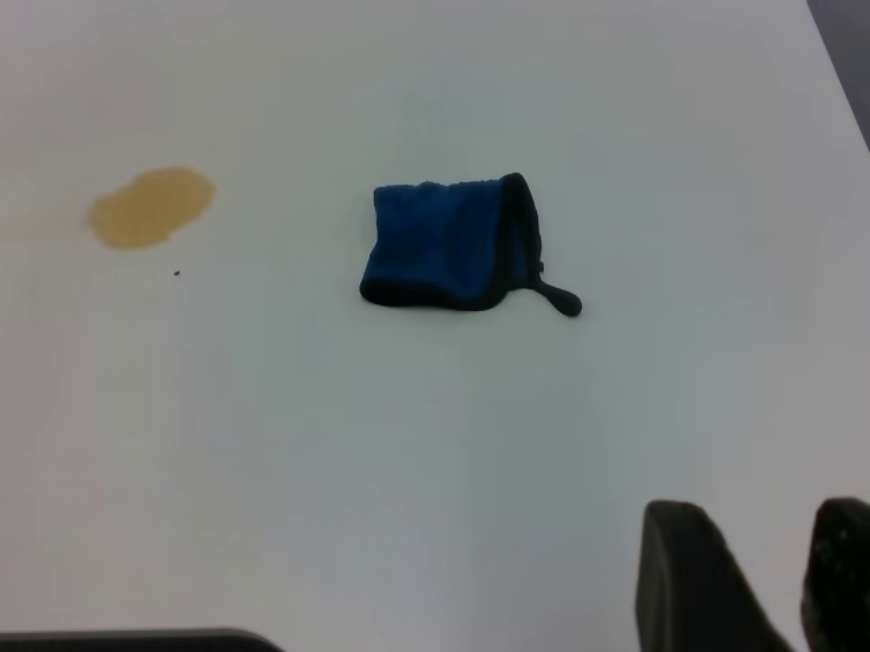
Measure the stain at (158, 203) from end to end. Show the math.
Physical span ~ 9.0 cm
Endpoints: (99, 239), (204, 177)
Span in the image = sqrt((204 - 99)**2 + (239 - 177)**2) = 122 px
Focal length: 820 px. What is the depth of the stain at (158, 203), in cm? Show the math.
Depth = focal length * physical span / span in the image = 820 * 9.0 / 122 = 60.5 cm
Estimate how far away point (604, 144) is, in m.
0.645
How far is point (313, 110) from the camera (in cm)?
67.3
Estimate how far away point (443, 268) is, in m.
0.562
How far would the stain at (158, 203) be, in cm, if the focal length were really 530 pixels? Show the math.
Depth = focal length * physical span / span in the image = 530 * 9.0 / 122 = 39.1 cm
